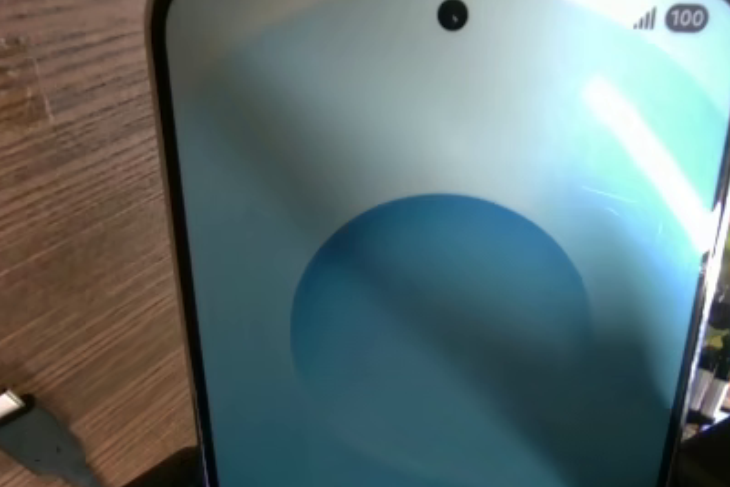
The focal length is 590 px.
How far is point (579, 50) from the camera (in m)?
0.06
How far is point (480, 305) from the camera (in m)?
0.07
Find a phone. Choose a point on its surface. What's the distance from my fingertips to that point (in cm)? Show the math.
Where the fingertips would meet: at (430, 481), depth ≈ 9.5 cm
Phone: at (455, 124), depth ≈ 6.8 cm
Ahead = object depth - fingertip depth = 6.8 - 9.5 = -2.7 cm
Right of the fingertips ≈ 0.3 cm
Down from the fingertips ≈ -5.0 cm
Distance = √(ahead² + right² + down²) = √((-2.7)² + 0.3² + (-5.0)²) = 5.7 cm
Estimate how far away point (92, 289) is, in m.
0.14
